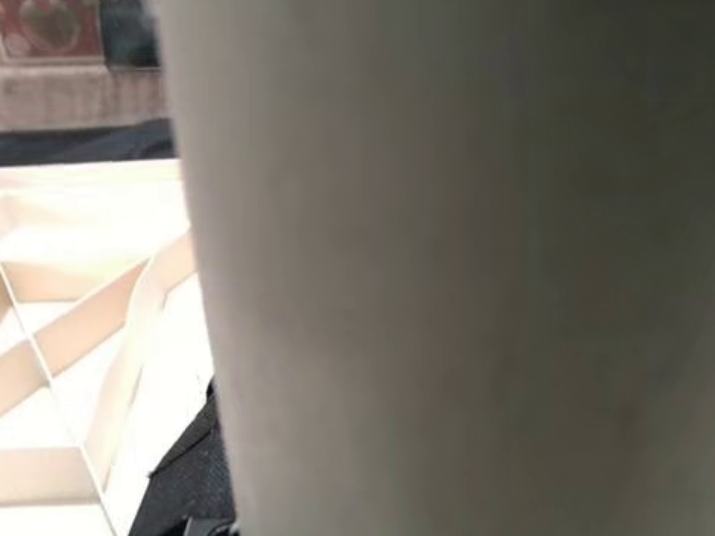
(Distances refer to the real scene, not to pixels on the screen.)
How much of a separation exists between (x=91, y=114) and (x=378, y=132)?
39.10 inches

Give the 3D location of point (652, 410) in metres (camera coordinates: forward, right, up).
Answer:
(0.051, 0.025, -0.012)

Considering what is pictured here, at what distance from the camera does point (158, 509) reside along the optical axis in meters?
0.067

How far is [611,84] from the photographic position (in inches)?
1.61

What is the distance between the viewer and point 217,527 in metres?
0.065

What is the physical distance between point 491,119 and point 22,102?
3.431ft

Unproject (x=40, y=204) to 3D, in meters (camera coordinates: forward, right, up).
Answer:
(0.423, -0.223, 0.044)

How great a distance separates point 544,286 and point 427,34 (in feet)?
0.067

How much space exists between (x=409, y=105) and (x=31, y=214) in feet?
1.461

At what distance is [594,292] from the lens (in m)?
0.046

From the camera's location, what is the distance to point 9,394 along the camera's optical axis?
11.34 inches

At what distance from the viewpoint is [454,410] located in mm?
51

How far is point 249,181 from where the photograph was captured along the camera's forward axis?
0.159ft

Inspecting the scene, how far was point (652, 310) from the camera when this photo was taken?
0.047 m

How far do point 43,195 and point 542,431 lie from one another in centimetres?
44.8

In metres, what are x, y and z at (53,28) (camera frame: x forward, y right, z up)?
(0.904, -0.456, 0.360)

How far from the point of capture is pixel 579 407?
0.050 m
